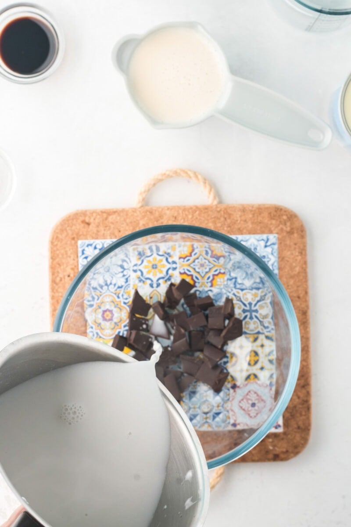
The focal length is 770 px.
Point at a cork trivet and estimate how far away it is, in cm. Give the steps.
Pixel: (226, 225)
Edge pixels: (121, 208), (310, 388)
Apparent size = √((310 − 121)² + (388 − 208)²) = 261 px
Real size ≈ 20.2 cm
Distance = focal length × real size / apparent size = 770 × 20.2 / 261 = 59.6 cm
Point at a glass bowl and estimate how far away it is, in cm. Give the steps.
Pixel: (220, 279)
Edge pixels: (112, 242), (285, 404)
Apparent size = √((285 − 112)² + (404 − 242)²) = 237 px
Real size ≈ 18.0 cm
Distance = focal length × real size / apparent size = 770 × 18.0 / 237 = 58.5 cm
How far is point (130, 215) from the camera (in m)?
0.600
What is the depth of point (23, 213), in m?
0.608
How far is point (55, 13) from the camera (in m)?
0.601
